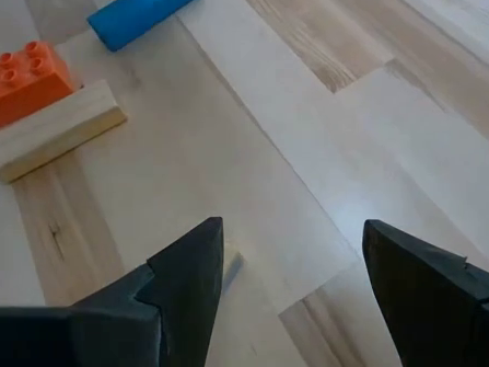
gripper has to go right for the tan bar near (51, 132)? No.
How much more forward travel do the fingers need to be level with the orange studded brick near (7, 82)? 4.3 inches.
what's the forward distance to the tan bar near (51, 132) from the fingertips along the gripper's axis 3.5 inches.
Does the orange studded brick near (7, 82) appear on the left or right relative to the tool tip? Left.
